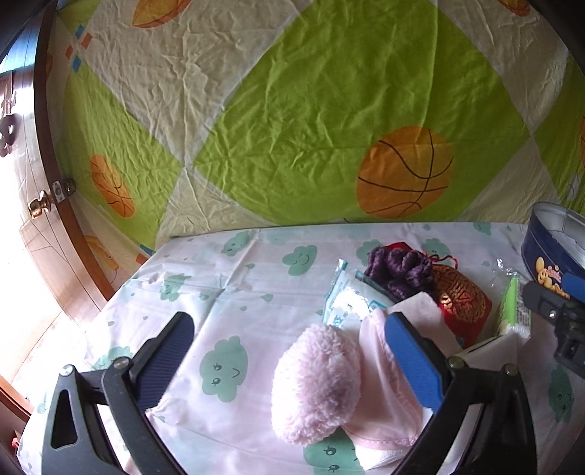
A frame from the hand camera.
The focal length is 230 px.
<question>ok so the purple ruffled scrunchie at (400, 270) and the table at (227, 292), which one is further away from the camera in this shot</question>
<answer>the table</answer>
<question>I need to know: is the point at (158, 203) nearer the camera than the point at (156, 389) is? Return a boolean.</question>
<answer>false</answer>
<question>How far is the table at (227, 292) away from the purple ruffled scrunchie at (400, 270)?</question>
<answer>19.9 centimeters</answer>
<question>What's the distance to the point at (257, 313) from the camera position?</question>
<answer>23.0 centimeters</answer>
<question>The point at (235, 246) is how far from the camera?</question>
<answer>36.5 centimeters</answer>
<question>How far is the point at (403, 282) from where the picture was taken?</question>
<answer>15.1 centimeters</answer>
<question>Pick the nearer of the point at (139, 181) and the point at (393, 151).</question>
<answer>the point at (393, 151)</answer>
